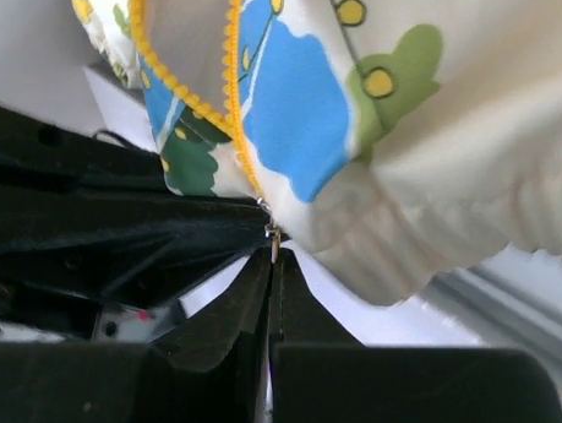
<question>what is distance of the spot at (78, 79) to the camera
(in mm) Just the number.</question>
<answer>614</answer>
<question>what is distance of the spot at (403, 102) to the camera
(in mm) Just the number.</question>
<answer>84</answer>
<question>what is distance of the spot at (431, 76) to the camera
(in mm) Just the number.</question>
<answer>82</answer>
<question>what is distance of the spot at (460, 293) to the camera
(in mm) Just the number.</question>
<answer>251</answer>
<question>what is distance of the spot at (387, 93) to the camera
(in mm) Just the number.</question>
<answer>83</answer>
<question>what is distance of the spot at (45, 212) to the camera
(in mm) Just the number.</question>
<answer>145</answer>
